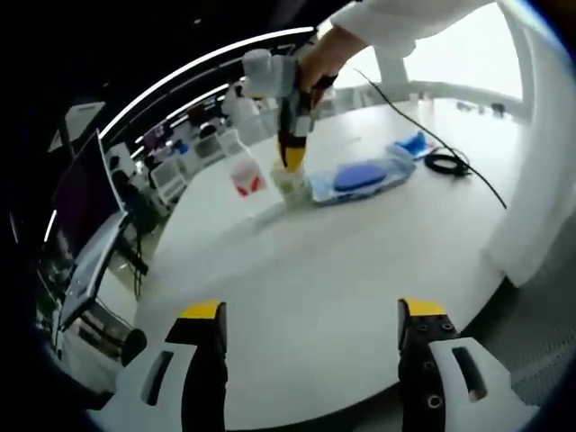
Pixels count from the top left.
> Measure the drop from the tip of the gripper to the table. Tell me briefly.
The fingertips are 8.4 cm off the table.
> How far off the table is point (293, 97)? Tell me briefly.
Measured up from the table, point (293, 97) is at 19.4 cm.
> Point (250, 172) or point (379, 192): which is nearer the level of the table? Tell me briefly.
Of point (250, 172) and point (379, 192), point (379, 192) is lower.
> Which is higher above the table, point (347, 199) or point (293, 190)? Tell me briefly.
Of point (347, 199) and point (293, 190), point (293, 190) is higher.
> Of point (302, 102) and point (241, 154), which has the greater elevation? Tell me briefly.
Of point (302, 102) and point (241, 154), point (302, 102) is higher.
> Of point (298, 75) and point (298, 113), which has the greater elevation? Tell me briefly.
Of point (298, 75) and point (298, 113), point (298, 75) is higher.
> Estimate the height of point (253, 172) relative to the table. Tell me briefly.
Point (253, 172) is 9.9 cm above the table.
